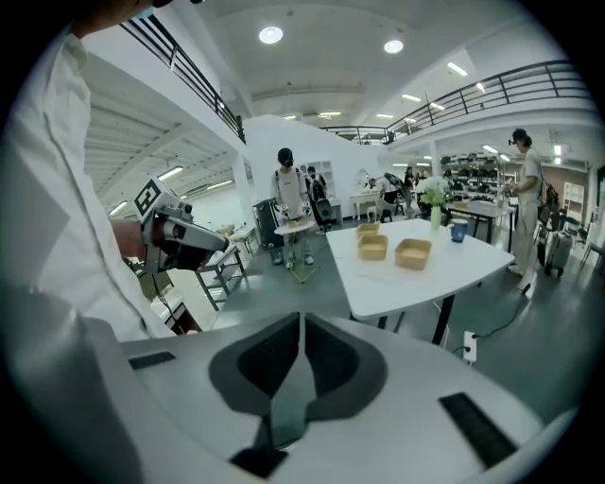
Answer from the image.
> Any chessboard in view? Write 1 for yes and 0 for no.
0
